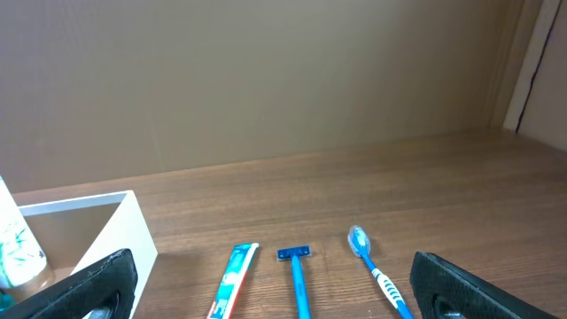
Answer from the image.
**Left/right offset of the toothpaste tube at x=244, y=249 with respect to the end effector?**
Left by 4.6 cm.

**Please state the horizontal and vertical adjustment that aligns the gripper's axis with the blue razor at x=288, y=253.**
Right by 0.8 cm, down by 18.1 cm.

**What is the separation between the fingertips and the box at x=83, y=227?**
Around 36.7 cm.

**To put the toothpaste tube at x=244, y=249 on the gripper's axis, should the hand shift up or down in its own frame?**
Down.

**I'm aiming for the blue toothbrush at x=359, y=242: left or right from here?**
Right.

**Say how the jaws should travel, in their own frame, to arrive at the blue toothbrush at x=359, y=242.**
Right by 9.2 cm, down by 16.1 cm, forward by 19.7 cm.

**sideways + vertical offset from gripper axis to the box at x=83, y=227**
Left by 25.1 cm, down by 15.7 cm.

